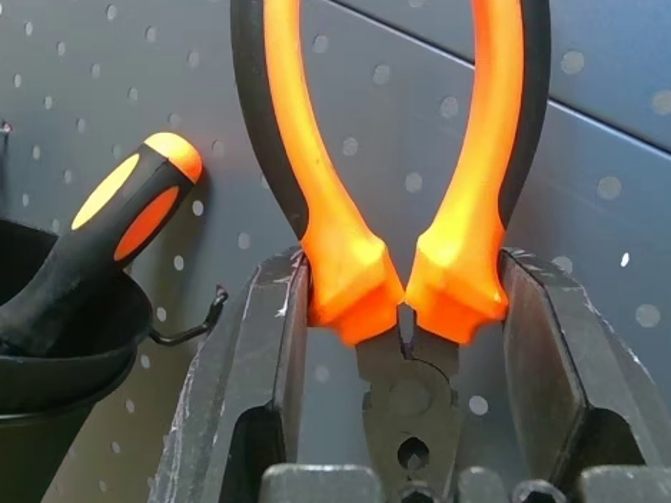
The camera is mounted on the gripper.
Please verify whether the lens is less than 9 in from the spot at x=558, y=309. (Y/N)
Y
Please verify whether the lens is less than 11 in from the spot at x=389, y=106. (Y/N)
Y
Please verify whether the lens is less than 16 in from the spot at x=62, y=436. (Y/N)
Y
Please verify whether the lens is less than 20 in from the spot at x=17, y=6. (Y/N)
Y
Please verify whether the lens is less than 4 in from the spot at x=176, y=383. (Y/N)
N
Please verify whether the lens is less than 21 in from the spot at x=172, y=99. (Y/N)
Y
